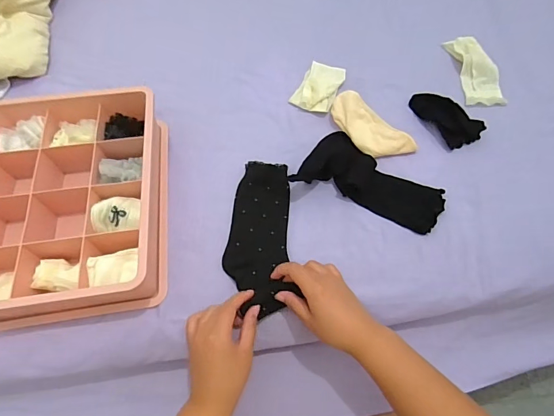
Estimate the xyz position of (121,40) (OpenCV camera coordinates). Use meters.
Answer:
(-0.281, -0.306, 0.738)

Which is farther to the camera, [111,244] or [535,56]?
[535,56]

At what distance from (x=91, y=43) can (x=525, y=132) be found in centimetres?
77.1

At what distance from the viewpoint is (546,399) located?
34.35 inches

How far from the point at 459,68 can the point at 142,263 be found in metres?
0.594

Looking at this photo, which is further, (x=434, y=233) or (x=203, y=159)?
(x=203, y=159)

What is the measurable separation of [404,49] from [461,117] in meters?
0.178

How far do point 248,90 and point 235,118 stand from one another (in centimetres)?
6.0

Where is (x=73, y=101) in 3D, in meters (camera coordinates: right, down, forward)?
(-0.287, -0.152, 0.579)

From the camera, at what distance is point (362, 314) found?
42.7cm

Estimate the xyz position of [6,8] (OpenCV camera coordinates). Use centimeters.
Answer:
(-44.2, -32.7, 68.1)

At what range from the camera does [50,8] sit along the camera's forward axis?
0.775 metres

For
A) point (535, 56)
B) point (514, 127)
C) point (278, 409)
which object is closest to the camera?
point (278, 409)

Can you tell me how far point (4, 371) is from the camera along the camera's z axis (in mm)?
485

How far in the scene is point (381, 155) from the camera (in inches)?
22.85

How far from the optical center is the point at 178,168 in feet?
1.927

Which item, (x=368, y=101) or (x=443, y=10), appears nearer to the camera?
(x=368, y=101)

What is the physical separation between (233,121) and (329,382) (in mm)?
422

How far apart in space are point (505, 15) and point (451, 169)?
43.2 centimetres

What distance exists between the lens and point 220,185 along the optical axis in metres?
0.573

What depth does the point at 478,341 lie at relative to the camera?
53.6 cm

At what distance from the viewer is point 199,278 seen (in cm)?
50.5

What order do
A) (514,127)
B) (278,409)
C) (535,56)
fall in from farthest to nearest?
1. (535,56)
2. (514,127)
3. (278,409)
